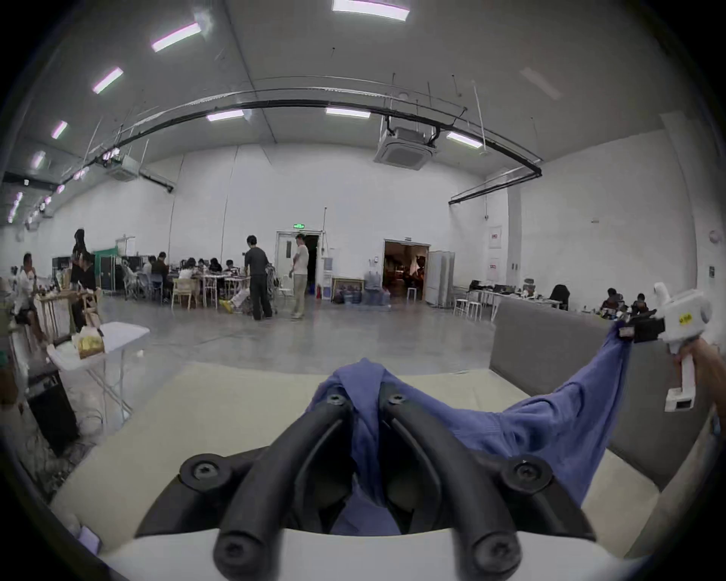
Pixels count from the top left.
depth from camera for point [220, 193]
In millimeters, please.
Its depth is about 5864 millimeters.
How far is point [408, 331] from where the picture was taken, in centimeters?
Point [408, 331] sits about 401.0 centimeters away.
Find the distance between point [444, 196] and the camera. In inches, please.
278.2 inches.
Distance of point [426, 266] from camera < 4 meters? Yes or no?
No
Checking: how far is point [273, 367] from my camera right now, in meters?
Maybe 2.166 meters.
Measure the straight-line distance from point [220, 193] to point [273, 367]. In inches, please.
roughly 268.9 inches
